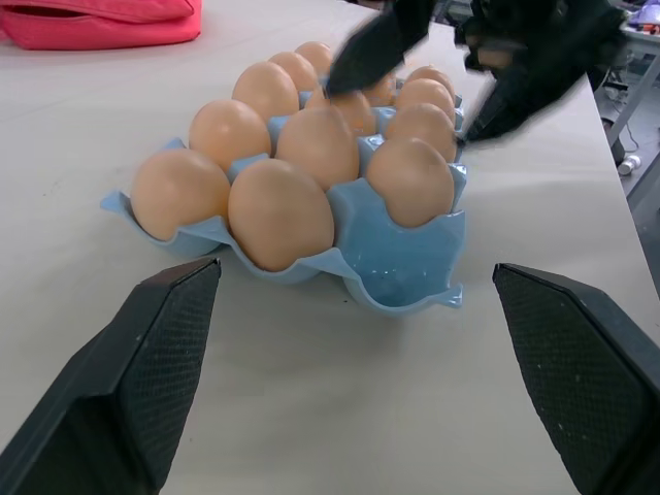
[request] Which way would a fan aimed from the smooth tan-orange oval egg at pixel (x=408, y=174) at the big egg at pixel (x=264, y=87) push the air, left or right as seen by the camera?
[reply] left
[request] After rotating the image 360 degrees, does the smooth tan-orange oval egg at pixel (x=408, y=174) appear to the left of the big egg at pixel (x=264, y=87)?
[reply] no
